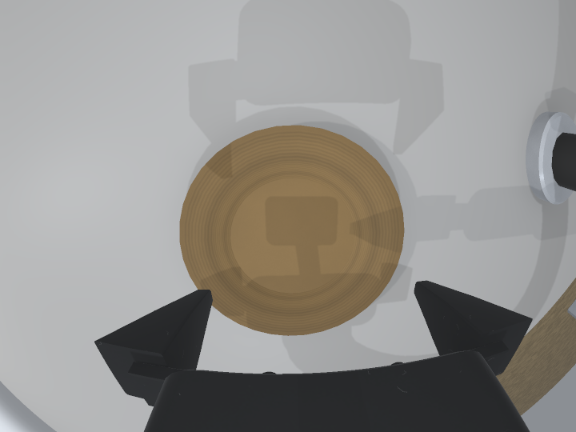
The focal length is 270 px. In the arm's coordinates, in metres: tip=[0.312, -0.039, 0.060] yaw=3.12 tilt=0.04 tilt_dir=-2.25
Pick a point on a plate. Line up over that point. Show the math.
Plate: at (292, 230)
Where the gripper would land: (304, 238)
Error right in the picture ~ -0.008 m
Error up in the picture ~ 0.007 m
Picture right, in the arm's axes = (cos(yaw), sin(yaw)) = (cos(3.12), sin(3.12)) = (-1.000, 0.022)
Picture up, in the arm's axes = (-sin(yaw), cos(yaw)) = (-0.022, -1.000)
Move = error right * picture right + error up * picture up = -0.008 * (-1.000, 0.022) + 0.007 * (-0.022, -1.000) = (0.008, -0.007) m
New position = tip + move = (0.312, -0.039) + (0.008, -0.007) = (0.320, -0.046) m
Length of the move = sqrt(0.008**2 + (-0.007)**2) = 0.011 m
Lined up to begin with (within 0.02 m)? 0.011 < 0.02, so yes
